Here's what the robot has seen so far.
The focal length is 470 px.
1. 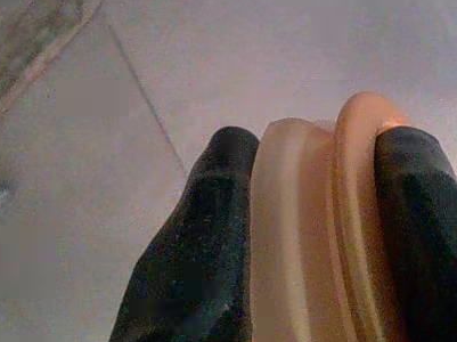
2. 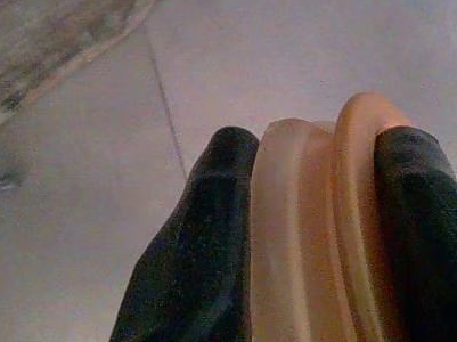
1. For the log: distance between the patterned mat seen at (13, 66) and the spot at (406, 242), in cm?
73.5 cm
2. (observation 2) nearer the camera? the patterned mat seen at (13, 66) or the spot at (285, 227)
the spot at (285, 227)
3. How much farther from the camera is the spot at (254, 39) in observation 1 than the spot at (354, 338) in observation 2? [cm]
60.6 cm
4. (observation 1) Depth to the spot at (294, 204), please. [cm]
7.9 cm
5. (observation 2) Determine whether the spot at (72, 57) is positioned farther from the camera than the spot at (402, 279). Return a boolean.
true
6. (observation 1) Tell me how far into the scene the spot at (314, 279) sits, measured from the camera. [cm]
7.1 cm
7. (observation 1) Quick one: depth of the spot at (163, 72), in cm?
68.3 cm
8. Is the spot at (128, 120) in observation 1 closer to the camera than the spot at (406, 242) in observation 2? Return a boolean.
false
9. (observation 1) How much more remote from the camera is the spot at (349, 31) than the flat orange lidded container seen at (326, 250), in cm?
58.6 cm
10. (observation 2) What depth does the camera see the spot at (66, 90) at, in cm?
69.7 cm
